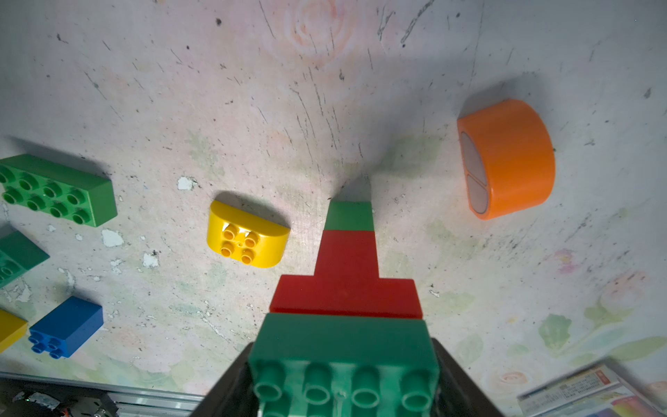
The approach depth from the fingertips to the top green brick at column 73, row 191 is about 9cm.
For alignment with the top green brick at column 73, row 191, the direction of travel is left.
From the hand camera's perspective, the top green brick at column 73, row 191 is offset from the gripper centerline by 3cm up.
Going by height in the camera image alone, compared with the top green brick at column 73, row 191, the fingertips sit lower.
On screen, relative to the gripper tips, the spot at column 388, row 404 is lower.
